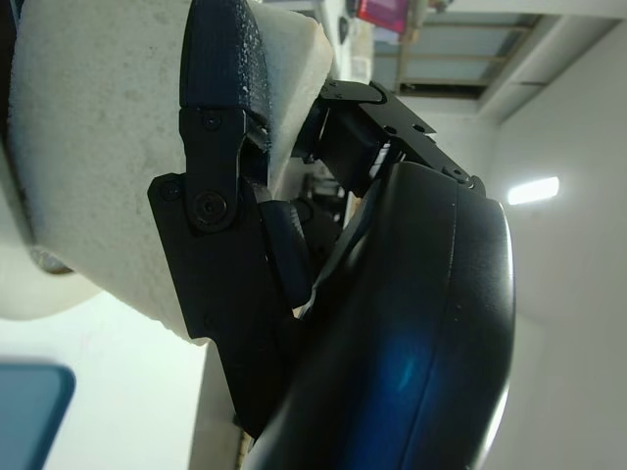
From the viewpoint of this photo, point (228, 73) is 7.3 centimetres away.
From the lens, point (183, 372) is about 51.9 centimetres away.
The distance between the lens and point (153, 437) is 45.5 centimetres.
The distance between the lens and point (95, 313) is 33.2 centimetres.
